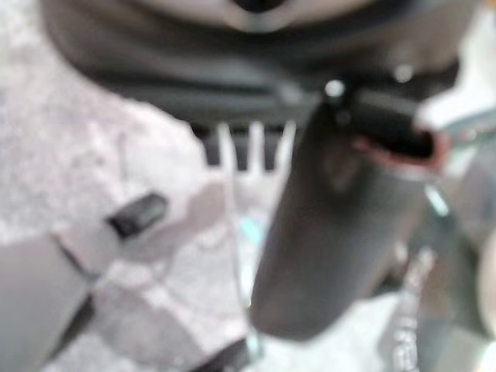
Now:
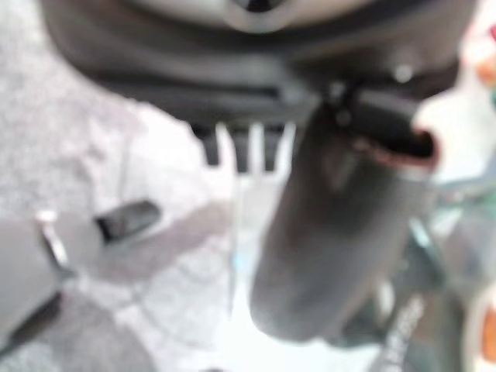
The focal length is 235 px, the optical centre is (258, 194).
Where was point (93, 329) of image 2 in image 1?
[130, 317]
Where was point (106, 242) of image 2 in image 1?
[122, 238]
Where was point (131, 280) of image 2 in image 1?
[154, 268]
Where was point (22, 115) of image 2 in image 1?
[12, 130]
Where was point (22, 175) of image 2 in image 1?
[29, 189]
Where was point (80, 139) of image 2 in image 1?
[73, 144]
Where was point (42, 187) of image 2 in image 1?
[50, 197]
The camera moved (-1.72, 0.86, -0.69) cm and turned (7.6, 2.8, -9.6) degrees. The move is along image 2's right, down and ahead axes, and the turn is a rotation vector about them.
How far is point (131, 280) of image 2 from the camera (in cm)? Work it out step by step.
In image 1: (154, 268)
Lens distortion: small
Corrected for the turn = (154, 268) rotated by (-7.6, -2.8, 9.6) degrees = (120, 285)
Shift in x = 120 - 131 = -11 px
Pixels from centre = 120 - 258 = -138 px
Depth = (focal length * move right - pixels from centre * move ahead) / shift = (235 * (-1.72) - (-138) * (-0.69)) / (-11) = (-404.2 - 95.22) / (-11) = -499.42 / (-11) = 45.4 cm
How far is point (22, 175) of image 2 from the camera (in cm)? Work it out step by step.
In image 1: (29, 189)
Lens distortion: small
Corrected for the turn = (29, 189) rotated by (-7.6, -2.8, 9.6) degrees = (8, 180)
Shift in x = 8 - 22 = -14 px
Pixels from centre = 8 - 258 = -250 px
Depth = (focal length * move right - pixels from centre * move ahead) / shift = (235 * (-1.72) - (-250) * (-0.69)) / (-14) = (-404.2 - 172.5) / (-14) = -576.7 / (-14) = 41.2 cm
